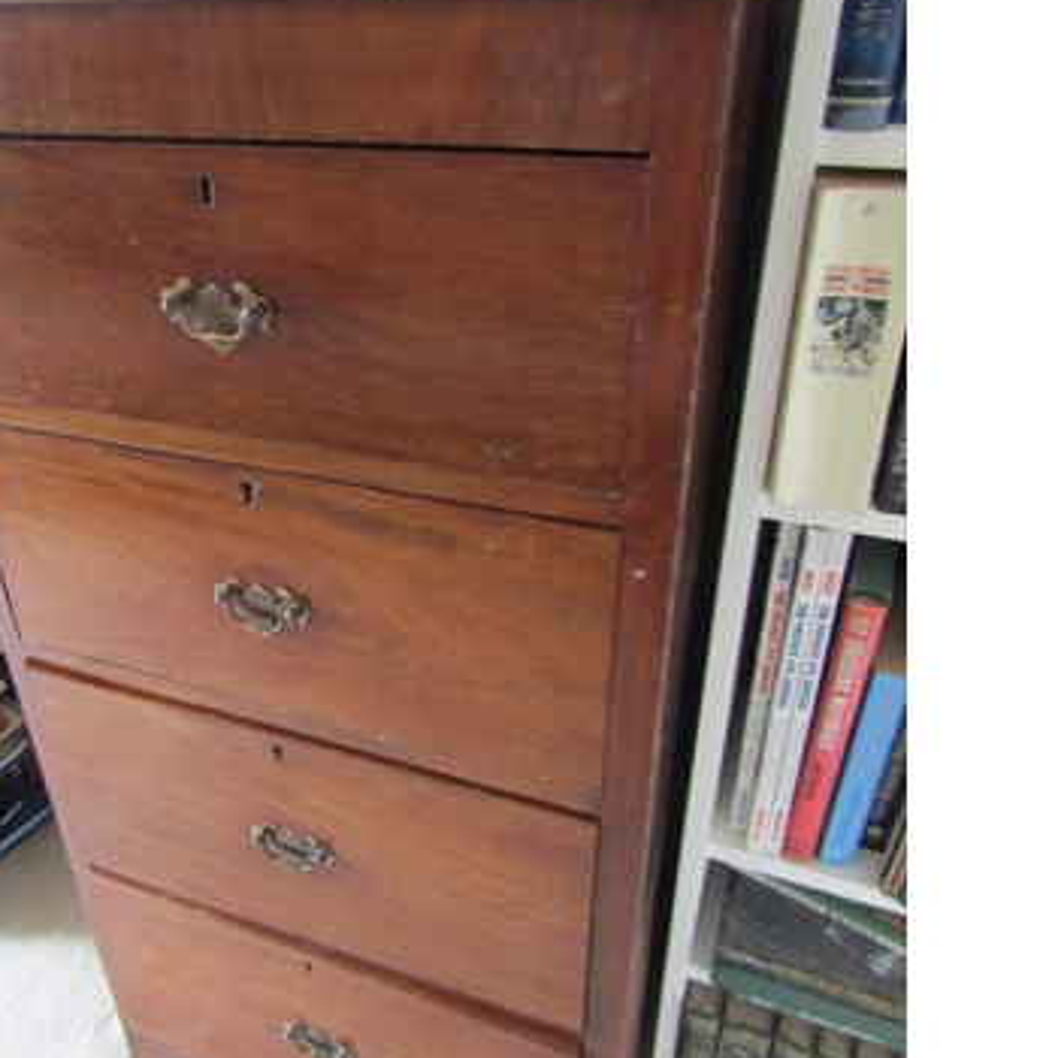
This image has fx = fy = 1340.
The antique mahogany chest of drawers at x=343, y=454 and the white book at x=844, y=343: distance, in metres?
0.352
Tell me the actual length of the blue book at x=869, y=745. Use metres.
0.229
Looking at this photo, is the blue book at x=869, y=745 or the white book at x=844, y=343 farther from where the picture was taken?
blue book
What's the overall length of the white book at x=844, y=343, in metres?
0.228
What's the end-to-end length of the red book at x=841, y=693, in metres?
0.268
